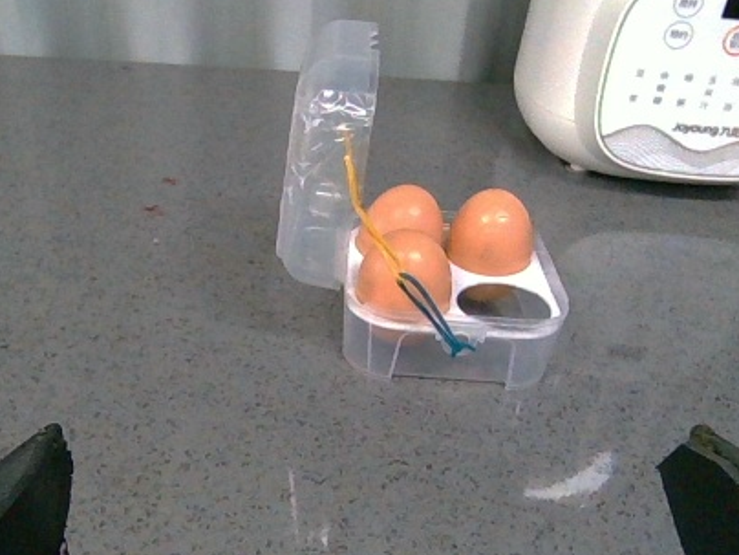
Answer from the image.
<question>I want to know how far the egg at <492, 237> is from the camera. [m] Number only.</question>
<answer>0.345</answer>
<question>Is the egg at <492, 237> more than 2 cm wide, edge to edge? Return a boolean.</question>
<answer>True</answer>
